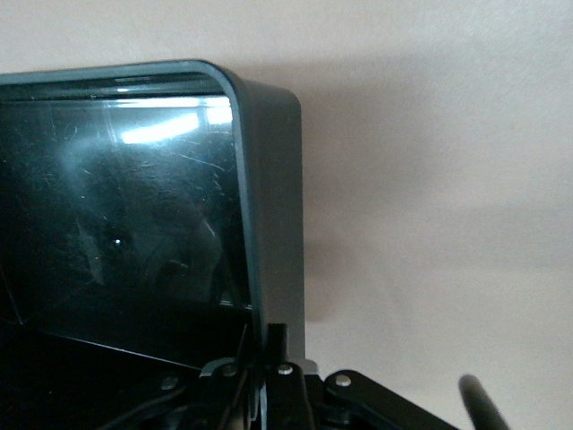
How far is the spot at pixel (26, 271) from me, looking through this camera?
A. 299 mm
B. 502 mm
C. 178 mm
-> A. 299 mm
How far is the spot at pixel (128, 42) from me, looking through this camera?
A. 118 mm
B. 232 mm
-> B. 232 mm
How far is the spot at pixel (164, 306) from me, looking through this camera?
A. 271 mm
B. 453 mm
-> A. 271 mm
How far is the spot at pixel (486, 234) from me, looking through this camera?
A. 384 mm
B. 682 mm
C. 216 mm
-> C. 216 mm
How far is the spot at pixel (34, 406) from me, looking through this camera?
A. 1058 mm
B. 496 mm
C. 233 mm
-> C. 233 mm
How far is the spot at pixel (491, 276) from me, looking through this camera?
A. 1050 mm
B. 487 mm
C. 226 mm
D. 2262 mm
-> C. 226 mm
